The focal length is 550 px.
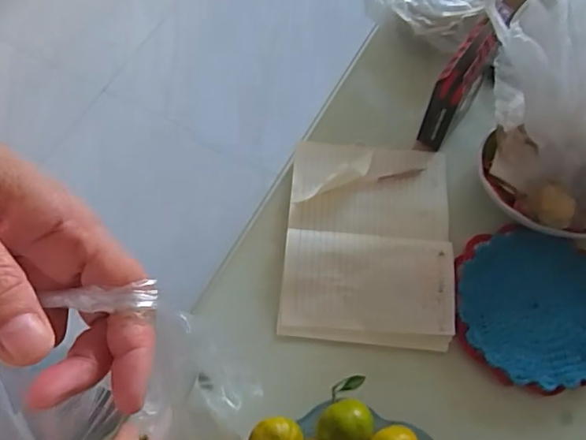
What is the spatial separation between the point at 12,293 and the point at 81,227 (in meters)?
0.04

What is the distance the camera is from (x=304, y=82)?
4.437 ft

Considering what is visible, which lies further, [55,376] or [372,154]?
[372,154]

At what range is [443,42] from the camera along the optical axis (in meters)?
0.73

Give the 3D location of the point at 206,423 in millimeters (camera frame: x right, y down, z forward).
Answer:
(-82, 192, 520)

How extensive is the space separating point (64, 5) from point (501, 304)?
137.4cm

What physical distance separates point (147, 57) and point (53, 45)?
250mm

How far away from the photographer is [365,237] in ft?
2.19

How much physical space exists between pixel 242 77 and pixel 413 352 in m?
0.96

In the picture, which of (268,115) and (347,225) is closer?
(347,225)

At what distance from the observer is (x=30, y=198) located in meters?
0.19

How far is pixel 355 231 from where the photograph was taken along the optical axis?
0.68 meters

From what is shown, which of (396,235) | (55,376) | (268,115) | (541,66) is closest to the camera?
(55,376)

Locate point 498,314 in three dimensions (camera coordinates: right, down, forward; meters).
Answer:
(0.235, 0.107, 0.625)

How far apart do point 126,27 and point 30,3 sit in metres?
0.26

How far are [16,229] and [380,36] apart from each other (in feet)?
2.29

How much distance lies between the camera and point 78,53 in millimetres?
1455

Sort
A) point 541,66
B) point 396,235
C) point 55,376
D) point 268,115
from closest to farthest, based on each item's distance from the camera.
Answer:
point 55,376 → point 541,66 → point 396,235 → point 268,115

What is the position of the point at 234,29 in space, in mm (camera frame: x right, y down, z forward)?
(-154, -498, 1437)

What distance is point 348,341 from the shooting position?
0.63 meters

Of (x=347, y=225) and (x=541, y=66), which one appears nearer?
(x=541, y=66)

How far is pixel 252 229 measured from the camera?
69.7 centimetres

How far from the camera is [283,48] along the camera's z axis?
1.40 meters
